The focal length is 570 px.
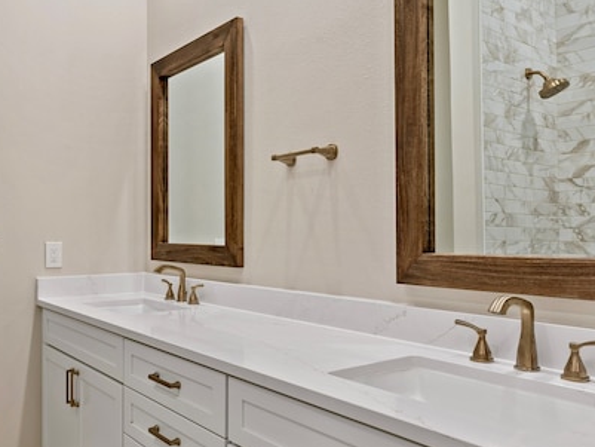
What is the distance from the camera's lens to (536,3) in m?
1.34

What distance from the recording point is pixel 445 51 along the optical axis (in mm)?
1518

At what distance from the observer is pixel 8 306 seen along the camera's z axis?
2.24 m

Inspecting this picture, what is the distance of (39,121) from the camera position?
2354mm

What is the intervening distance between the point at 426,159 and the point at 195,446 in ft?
3.04

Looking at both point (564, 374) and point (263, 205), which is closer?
point (564, 374)

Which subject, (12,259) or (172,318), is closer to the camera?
(172,318)

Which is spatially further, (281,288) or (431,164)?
(281,288)

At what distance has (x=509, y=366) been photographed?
1272 millimetres

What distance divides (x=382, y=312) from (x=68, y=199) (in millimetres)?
1541

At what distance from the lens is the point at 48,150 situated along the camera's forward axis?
2.37 meters

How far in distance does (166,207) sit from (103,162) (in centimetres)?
36

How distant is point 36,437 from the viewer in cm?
230

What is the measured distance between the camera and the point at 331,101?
1.78m

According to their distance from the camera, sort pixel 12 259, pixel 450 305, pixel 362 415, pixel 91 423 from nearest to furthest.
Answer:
pixel 362 415, pixel 450 305, pixel 91 423, pixel 12 259

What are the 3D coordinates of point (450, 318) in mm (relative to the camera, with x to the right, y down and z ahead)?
(373, 236, 1432)

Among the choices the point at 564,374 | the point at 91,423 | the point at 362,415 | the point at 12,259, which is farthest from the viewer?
the point at 12,259

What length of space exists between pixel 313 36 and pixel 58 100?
1.23 metres

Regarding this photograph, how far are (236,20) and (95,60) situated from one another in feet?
2.61

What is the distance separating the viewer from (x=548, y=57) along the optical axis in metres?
1.31

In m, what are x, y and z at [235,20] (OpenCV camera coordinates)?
(-0.24, -0.76, 2.14)

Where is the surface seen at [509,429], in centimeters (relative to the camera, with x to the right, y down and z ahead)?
(31, 31, 86)

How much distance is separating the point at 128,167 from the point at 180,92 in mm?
442
